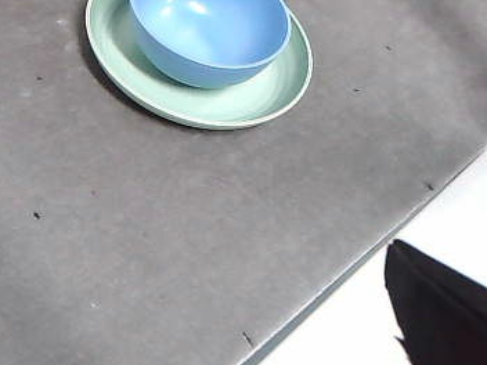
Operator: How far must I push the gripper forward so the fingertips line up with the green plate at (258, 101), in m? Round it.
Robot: 0.39 m
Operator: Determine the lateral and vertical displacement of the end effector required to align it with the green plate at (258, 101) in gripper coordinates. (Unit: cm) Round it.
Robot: right: 8 cm / down: 11 cm
